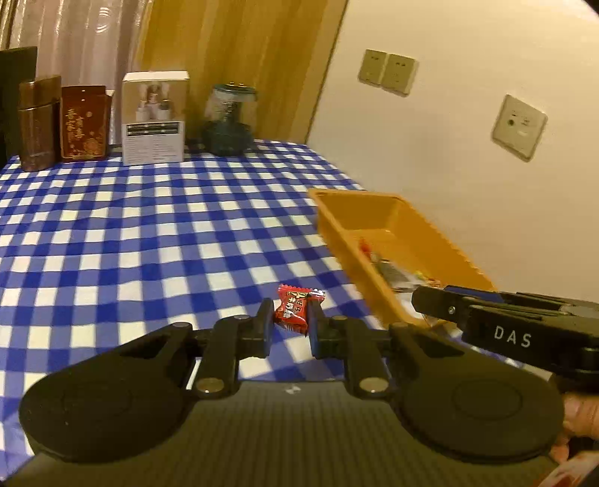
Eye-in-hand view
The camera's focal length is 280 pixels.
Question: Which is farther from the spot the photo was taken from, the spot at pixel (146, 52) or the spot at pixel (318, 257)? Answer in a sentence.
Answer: For the spot at pixel (146, 52) versus the spot at pixel (318, 257), the deeper object is the spot at pixel (146, 52).

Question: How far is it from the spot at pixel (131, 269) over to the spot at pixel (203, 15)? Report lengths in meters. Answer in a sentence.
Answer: The distance of the spot at pixel (131, 269) from the spot at pixel (203, 15) is about 0.574 m.

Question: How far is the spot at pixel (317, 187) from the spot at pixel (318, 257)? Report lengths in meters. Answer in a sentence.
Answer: The straight-line distance between the spot at pixel (317, 187) and the spot at pixel (318, 257) is 0.242 m.

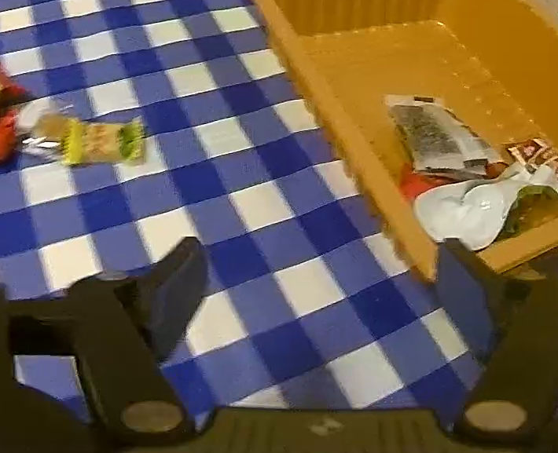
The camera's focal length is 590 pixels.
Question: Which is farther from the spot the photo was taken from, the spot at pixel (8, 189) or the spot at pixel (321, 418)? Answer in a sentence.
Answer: For the spot at pixel (8, 189) versus the spot at pixel (321, 418), the deeper object is the spot at pixel (8, 189).

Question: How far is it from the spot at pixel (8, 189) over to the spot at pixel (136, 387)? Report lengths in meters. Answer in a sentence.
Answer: The distance of the spot at pixel (8, 189) from the spot at pixel (136, 387) is about 0.274 m.

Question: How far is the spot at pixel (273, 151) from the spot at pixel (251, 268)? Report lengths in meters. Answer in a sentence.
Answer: The straight-line distance between the spot at pixel (273, 151) and the spot at pixel (251, 268) is 0.083 m.

